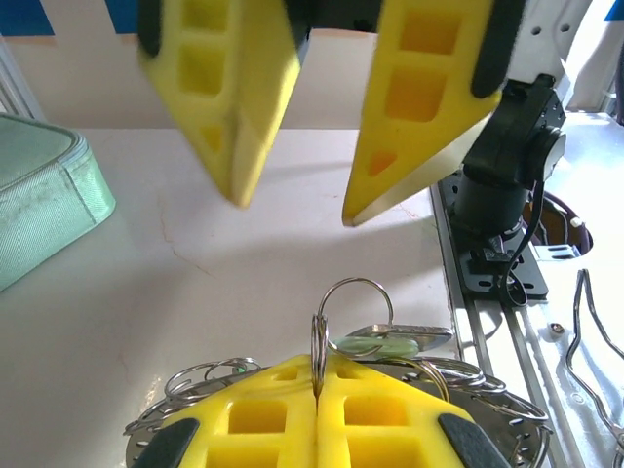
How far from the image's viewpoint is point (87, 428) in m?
0.26

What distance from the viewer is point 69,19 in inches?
24.45

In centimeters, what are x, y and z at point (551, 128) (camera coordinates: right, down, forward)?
(17.9, -7.9, 28.5)

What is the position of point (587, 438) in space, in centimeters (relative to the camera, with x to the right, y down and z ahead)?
(17.3, 12.9, 23.9)

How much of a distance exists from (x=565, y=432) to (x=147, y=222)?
422 mm

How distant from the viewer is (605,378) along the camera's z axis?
267mm

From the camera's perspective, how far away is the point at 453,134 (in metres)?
0.07

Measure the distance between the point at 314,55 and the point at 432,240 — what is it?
38.5 centimetres

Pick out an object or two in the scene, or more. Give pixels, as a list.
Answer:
- thin silver ring (317,341)
- beaded keyring (147,429)

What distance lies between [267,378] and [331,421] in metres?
0.02

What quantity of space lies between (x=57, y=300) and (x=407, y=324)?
31.5 cm

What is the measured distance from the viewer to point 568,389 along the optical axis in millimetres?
262

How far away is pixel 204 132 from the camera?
8.4cm

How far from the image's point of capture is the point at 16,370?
29.7 cm

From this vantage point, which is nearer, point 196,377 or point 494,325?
point 196,377

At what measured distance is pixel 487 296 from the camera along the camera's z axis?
0.33 m

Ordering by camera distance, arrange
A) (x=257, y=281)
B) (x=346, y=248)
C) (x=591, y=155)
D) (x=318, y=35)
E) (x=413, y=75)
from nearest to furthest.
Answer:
(x=413, y=75)
(x=257, y=281)
(x=346, y=248)
(x=591, y=155)
(x=318, y=35)

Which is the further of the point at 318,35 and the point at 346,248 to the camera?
the point at 318,35
